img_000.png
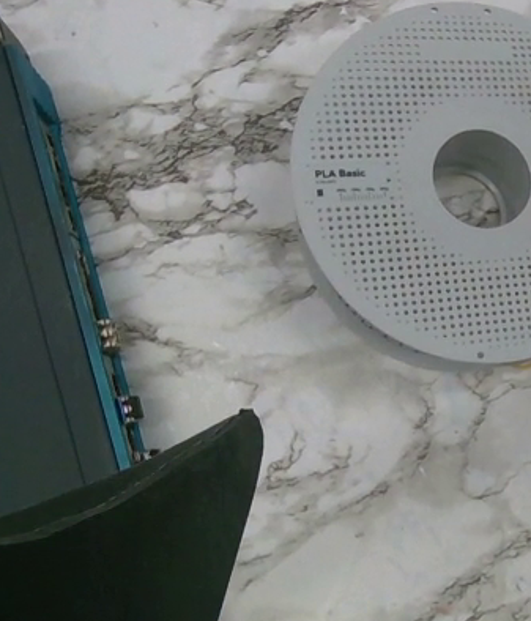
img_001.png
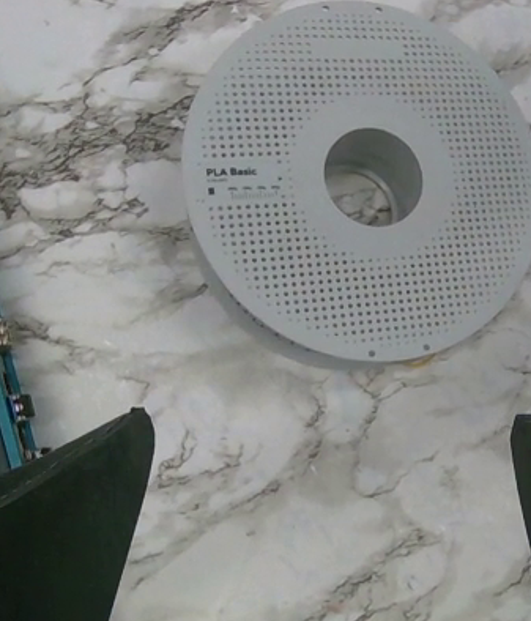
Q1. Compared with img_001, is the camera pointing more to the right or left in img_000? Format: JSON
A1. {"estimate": "left"}

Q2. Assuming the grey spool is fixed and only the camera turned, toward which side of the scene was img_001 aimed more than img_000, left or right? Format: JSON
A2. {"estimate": "right"}

